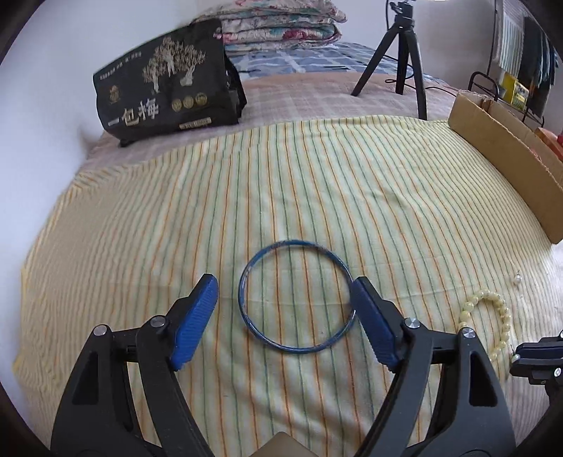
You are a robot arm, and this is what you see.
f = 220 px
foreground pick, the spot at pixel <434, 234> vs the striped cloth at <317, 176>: The spot at pixel <434, 234>
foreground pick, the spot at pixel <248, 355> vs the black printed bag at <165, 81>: The spot at pixel <248, 355>
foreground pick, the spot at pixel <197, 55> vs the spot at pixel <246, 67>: The spot at pixel <197, 55>
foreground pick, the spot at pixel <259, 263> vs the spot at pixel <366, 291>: The spot at pixel <366, 291>
